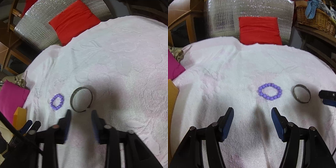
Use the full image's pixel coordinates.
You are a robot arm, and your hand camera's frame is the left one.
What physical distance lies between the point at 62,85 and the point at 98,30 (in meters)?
0.355

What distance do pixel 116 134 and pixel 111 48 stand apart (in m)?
0.226

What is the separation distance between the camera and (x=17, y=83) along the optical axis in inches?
23.12

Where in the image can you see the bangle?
(81, 99)

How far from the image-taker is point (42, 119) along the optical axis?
0.247 m

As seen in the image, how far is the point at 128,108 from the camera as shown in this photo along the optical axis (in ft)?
0.401

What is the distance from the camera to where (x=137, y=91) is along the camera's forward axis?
127mm

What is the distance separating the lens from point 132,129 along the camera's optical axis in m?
0.098

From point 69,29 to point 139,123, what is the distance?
723 millimetres

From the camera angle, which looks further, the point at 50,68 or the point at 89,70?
the point at 50,68

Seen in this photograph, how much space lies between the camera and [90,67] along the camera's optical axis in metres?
0.219

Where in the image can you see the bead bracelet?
(57,102)

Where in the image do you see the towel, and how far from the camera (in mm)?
(131, 64), 160 mm

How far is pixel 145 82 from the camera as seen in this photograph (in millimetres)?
125

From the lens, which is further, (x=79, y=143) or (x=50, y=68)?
(x=50, y=68)

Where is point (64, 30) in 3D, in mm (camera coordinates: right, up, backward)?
(-159, 472, -565)

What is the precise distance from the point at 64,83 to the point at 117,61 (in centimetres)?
16.8

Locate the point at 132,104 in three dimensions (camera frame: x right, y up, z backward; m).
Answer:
(0.088, -0.035, -0.121)

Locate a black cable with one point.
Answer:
(1, 116)

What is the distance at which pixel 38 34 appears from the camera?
69.7 cm

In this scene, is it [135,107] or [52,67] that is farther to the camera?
[52,67]
